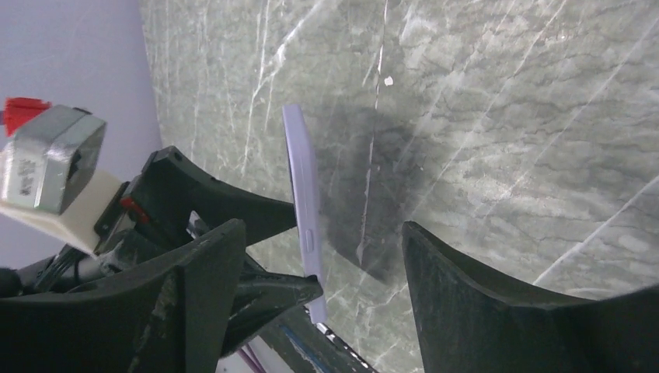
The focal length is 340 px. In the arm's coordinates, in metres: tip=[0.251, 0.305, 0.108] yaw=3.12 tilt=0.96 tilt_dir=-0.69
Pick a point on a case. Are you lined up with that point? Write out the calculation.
Case: pixel (303, 195)
Spot straight below the gripper: (442, 181)
Gap right in the picture ≈ -0.030 m
Gap up in the picture ≈ 0.003 m
Picture right, in the arm's axes = (cos(yaw), sin(yaw)) = (cos(3.12), sin(3.12)) = (-1.000, 0.022)
Picture up, in the arm's axes = (-sin(yaw), cos(yaw)) = (-0.022, -1.000)
Move = gap right · picture right + gap up · picture up = -0.030 · (-1.000, 0.022) + 0.003 · (-0.022, -1.000) = (0.030, -0.004) m
Target = tip + move = (0.251, 0.305) + (0.030, -0.004) = (0.281, 0.301) m
Length of the move = √(0.030² + (-0.004)²) = 0.030 m
Lined up (within 0.02 m)? 0.030 ≥ 0.02, so no
